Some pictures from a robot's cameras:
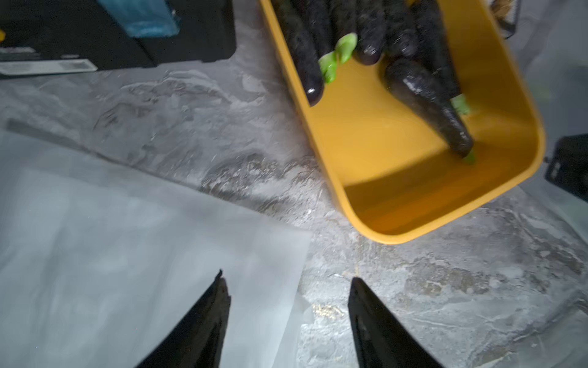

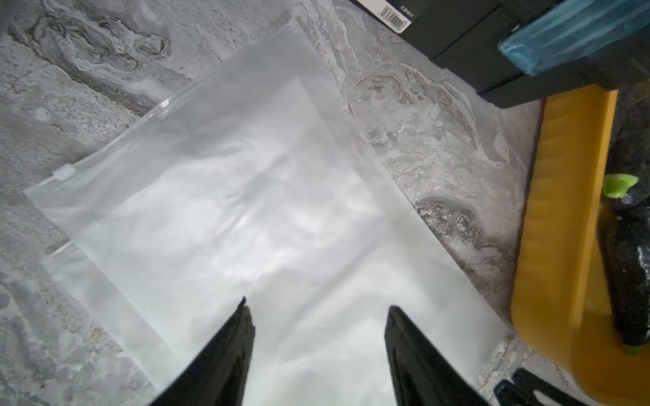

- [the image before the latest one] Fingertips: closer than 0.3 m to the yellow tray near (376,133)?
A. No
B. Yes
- B.
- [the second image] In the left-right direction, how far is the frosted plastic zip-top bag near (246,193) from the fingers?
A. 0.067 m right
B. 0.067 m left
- B.
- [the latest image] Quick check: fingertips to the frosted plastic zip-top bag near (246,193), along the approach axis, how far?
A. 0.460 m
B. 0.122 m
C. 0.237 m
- B.
